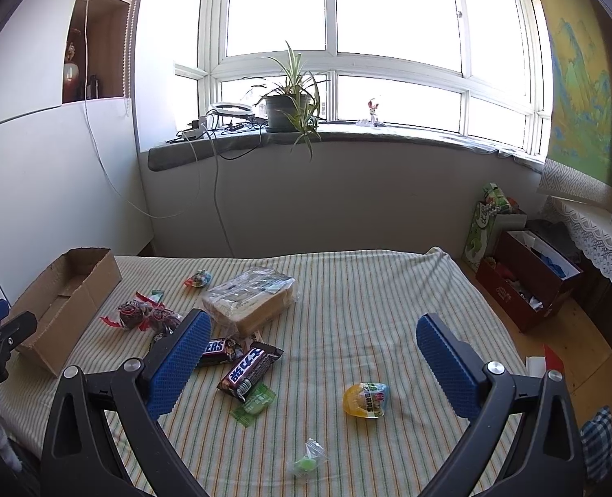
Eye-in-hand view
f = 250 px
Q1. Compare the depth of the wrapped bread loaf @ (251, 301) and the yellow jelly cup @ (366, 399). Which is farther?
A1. the wrapped bread loaf

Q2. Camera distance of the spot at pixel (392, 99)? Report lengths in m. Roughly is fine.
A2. 1.25 m

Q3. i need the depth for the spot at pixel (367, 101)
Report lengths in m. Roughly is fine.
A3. 1.25 m

